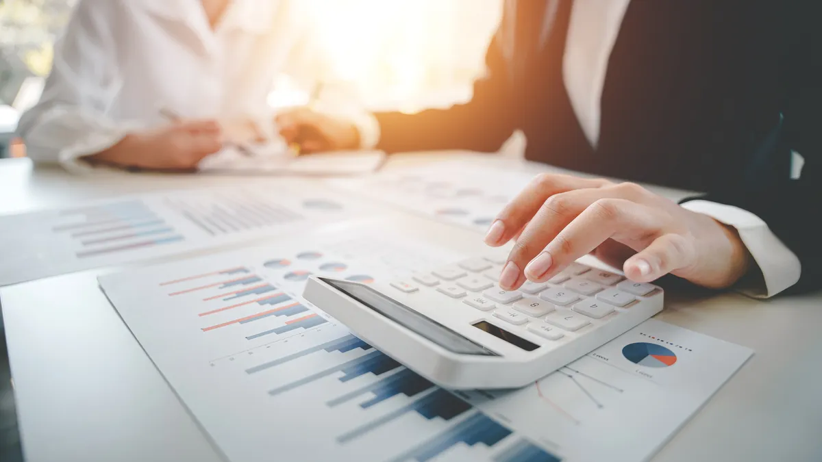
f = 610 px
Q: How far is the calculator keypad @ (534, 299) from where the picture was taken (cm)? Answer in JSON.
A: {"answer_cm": 35.3}
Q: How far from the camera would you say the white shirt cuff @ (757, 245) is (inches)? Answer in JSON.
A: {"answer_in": 16.3}
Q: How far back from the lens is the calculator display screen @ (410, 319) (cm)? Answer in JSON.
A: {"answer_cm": 31.3}
